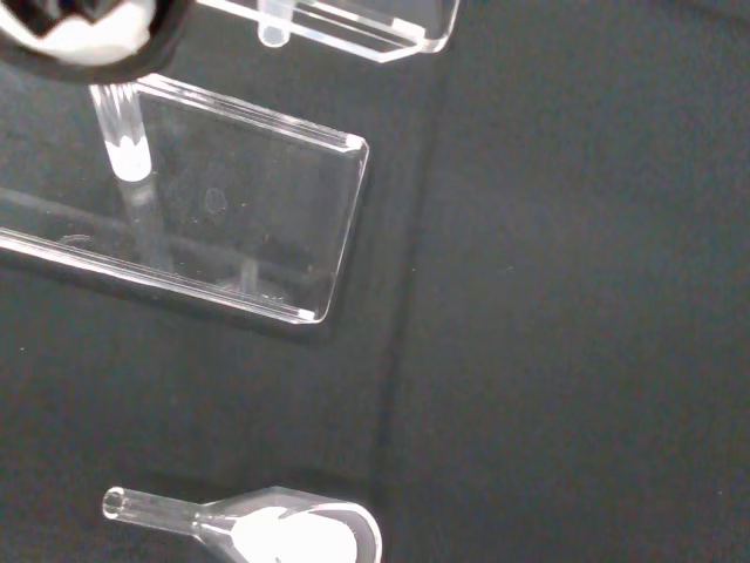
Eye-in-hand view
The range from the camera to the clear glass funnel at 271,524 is 28 cm.
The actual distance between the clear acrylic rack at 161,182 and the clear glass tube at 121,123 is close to 5 cm.
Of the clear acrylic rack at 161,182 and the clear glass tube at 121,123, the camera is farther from the clear acrylic rack.
